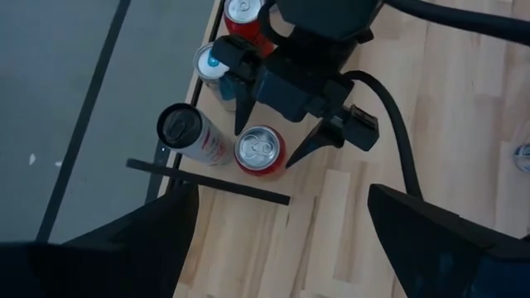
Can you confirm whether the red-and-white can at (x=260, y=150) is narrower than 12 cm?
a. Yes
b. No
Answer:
a
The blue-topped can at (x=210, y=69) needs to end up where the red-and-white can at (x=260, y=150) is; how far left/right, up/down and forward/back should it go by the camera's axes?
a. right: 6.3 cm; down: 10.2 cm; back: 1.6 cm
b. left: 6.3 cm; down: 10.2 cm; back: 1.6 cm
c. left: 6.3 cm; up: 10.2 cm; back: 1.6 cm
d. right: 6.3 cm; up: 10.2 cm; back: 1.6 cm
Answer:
a
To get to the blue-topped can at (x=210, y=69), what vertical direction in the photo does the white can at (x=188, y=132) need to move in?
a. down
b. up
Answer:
b
